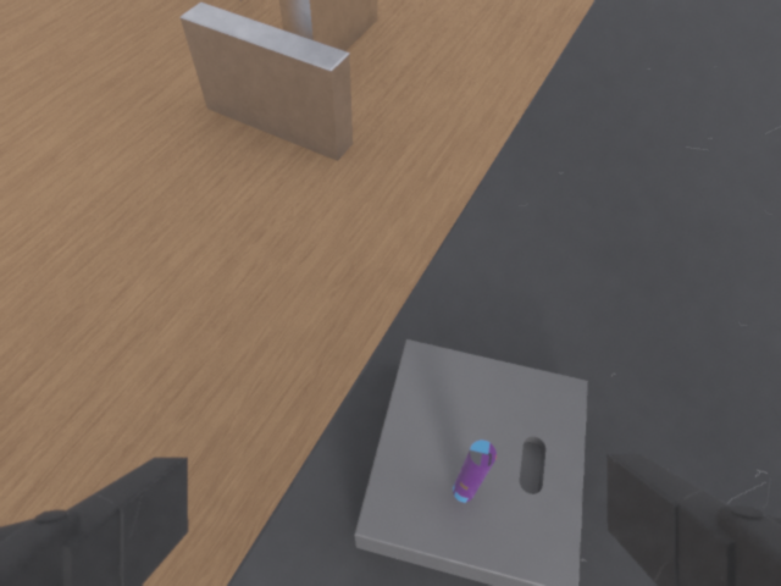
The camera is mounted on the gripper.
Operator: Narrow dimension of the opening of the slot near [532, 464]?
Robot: ~0.9 centimetres.
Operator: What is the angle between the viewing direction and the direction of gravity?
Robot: ~34°.
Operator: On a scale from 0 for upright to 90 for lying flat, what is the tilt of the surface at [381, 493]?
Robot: ~90°.
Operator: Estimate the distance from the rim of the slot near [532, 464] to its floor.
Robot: ~0.7 centimetres.
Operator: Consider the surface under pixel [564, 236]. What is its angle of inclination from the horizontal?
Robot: ~0°.
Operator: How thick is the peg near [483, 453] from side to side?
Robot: ~0.9 centimetres.
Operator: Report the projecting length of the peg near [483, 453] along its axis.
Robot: ~4.6 centimetres.
